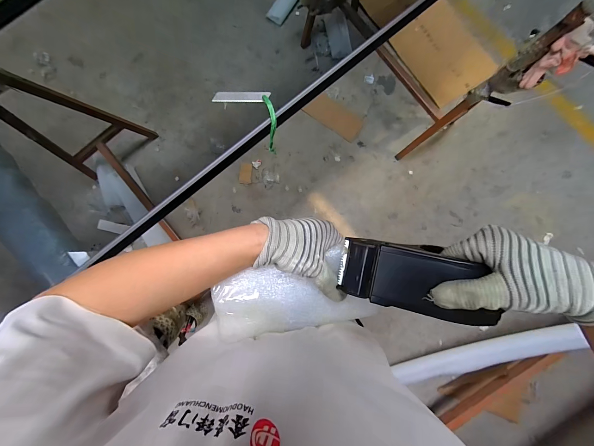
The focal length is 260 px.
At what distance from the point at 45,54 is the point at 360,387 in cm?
220.5

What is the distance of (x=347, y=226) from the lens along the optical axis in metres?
1.34

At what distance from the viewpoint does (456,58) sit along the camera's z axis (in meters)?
1.42

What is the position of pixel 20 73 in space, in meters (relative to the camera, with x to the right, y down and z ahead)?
(-1.463, -0.792, 1.389)

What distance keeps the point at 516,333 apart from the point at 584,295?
3.936ft

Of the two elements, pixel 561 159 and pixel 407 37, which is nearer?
pixel 561 159

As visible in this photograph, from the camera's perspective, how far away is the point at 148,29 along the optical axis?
1.55 metres

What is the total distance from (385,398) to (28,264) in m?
0.61

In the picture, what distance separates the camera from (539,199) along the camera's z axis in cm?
135.7

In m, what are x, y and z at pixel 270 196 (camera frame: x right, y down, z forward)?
(-0.137, -0.137, 1.379)

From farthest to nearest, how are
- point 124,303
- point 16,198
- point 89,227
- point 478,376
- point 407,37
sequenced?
point 407,37 > point 89,227 > point 478,376 > point 16,198 > point 124,303

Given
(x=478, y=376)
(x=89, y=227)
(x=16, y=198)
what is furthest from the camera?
(x=89, y=227)

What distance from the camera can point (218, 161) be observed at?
456 mm

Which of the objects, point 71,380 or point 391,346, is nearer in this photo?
point 71,380

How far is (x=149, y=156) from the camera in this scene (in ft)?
4.41

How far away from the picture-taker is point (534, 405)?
1.25 meters

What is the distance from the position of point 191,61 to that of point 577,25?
1.51 meters

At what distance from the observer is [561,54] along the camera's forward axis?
67.1 cm

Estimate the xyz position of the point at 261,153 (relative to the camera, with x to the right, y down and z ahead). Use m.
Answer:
(-0.188, -0.362, 1.374)

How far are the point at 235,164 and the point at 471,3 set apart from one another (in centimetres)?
153.2

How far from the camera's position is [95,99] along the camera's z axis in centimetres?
149.4

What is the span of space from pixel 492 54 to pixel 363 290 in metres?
1.85
